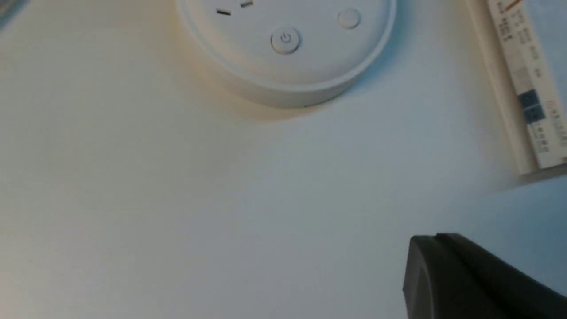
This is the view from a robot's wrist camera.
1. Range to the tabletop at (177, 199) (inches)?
around 9.1in
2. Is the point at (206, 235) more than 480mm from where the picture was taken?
no
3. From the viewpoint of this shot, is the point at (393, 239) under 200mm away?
no
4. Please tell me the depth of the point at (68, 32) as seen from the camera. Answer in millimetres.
around 234mm
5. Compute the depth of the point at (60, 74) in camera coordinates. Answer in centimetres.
around 23.0cm
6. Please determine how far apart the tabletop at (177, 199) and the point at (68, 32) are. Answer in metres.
around 0.116m
